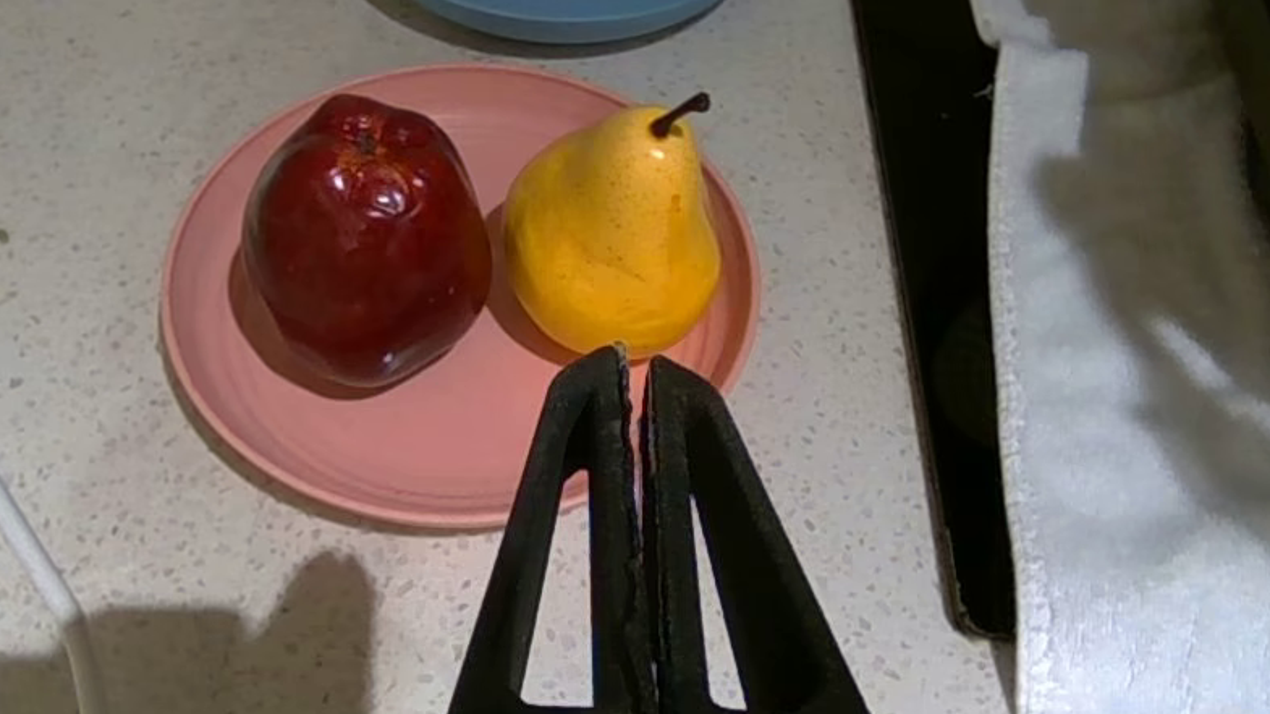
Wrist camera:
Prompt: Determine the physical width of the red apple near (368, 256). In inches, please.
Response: About 3.0 inches

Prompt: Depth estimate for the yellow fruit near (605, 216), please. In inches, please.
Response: About 12.1 inches

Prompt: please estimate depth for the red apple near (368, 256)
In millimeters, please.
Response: About 290 millimeters

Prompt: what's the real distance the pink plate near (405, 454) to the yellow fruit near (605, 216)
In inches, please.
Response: About 3.8 inches

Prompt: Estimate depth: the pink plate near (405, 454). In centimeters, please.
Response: About 33.6 centimeters

